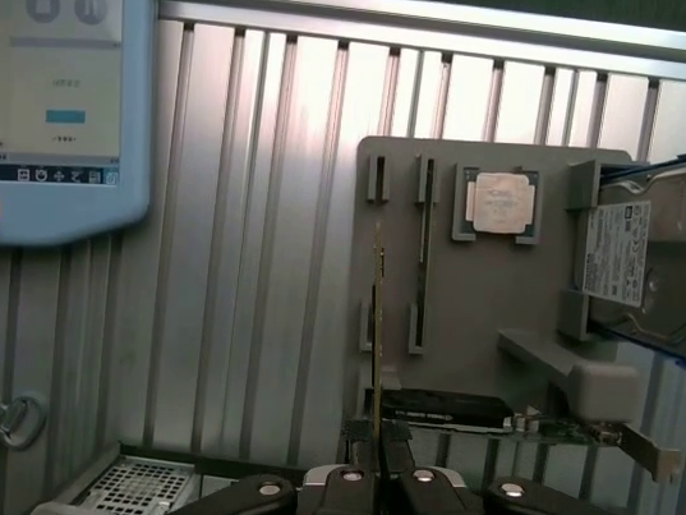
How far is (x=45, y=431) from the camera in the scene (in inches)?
15.69

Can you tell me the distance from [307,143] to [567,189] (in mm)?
201

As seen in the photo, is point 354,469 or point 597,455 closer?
point 354,469

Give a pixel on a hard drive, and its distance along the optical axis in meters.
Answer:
(654, 260), 0.279 meters

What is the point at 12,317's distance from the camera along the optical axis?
15.55 inches

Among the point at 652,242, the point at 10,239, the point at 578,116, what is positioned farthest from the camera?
the point at 578,116

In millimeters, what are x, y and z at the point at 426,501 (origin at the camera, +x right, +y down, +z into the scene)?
(16, 46, 94)

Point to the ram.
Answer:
(376,330)

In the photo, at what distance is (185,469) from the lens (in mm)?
387

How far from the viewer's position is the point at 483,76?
386 millimetres

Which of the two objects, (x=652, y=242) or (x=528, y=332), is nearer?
(x=652, y=242)

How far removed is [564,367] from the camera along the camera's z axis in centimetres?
28.8

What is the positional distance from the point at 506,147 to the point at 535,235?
0.070m

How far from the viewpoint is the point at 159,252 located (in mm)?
392

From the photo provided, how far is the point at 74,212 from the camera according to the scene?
356mm

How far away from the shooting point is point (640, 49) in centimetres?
38.6

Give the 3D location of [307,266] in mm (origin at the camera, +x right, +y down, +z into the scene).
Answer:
(-28, 7, 391)

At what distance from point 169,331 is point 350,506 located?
334mm

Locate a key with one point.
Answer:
[9,414]

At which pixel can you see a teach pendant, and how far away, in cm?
(35, 87), 36.0 cm

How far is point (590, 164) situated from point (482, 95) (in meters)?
0.095
